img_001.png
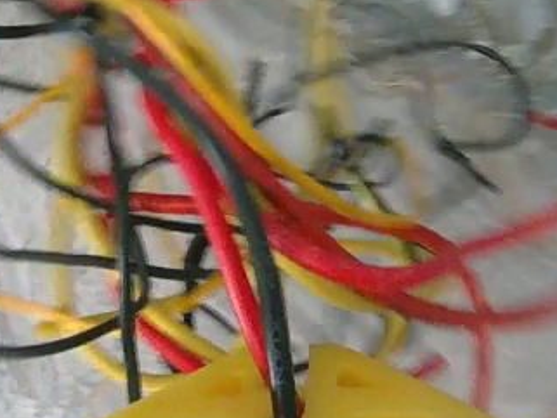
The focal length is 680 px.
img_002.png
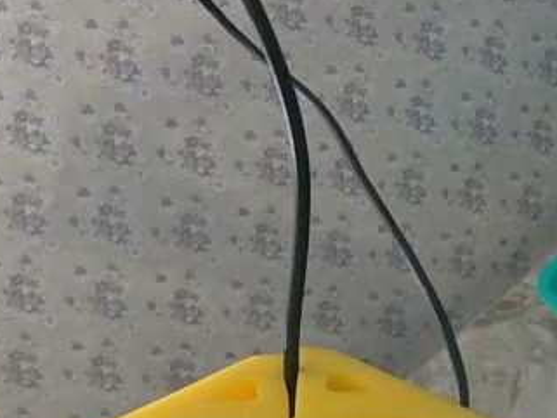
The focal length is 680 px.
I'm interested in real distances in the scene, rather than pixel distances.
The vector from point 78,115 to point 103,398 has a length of 32cm.
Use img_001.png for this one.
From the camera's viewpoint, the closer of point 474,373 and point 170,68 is point 170,68.
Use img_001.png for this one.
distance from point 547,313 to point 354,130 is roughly 7cm
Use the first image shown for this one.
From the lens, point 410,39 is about 21cm away.
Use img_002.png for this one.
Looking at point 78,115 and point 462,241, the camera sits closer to point 78,115.
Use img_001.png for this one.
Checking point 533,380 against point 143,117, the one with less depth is point 533,380.
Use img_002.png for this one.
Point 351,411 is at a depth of 8cm.
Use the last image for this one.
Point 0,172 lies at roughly 68cm from the camera.
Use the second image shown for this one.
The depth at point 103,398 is 79cm.
